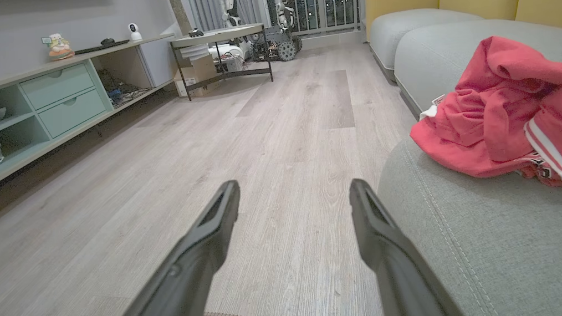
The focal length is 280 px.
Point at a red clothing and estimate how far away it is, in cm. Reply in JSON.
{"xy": [530, 104], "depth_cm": 29.1}
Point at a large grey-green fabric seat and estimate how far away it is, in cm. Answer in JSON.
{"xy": [532, 248], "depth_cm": 25.1}
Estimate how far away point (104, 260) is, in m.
0.832
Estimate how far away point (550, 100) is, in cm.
27.4
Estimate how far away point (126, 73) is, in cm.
214.1
